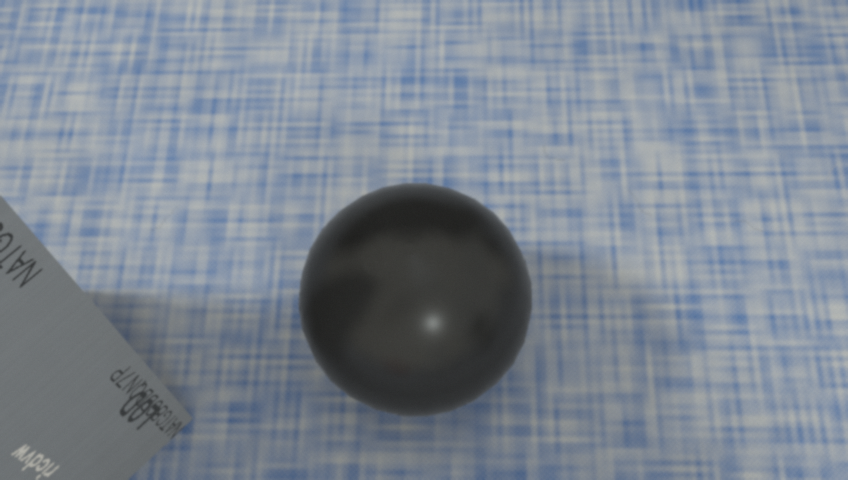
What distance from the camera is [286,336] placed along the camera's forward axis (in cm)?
32.9

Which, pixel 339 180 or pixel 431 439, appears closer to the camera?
pixel 431 439

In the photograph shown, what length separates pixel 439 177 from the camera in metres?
0.352

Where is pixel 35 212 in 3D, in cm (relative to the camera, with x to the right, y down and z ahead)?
(-13.2, -0.9, 35.2)

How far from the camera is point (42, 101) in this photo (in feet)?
1.219

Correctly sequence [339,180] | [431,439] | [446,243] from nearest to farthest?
[446,243] → [431,439] → [339,180]

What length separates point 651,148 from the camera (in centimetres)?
35.4

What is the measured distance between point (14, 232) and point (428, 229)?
0.108 metres

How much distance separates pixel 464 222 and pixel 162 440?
116 millimetres

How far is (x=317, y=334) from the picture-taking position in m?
0.278

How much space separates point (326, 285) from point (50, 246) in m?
0.124

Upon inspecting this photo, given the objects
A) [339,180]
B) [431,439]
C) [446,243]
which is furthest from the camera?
[339,180]

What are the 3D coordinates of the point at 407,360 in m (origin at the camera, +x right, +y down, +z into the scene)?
(-0.004, 0.031, 0.266)

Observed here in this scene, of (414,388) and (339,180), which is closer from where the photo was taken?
(414,388)

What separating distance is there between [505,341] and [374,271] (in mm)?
41

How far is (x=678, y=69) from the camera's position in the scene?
1.204 ft

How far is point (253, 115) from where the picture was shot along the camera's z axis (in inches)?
14.39

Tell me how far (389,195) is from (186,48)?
138mm

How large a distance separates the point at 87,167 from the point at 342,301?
138 mm

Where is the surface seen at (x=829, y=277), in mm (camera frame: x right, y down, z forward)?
(130, 12, 330)

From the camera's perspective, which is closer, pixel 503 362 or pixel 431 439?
pixel 503 362

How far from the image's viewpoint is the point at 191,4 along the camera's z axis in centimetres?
38.8

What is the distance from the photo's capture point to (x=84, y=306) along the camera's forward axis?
231 millimetres
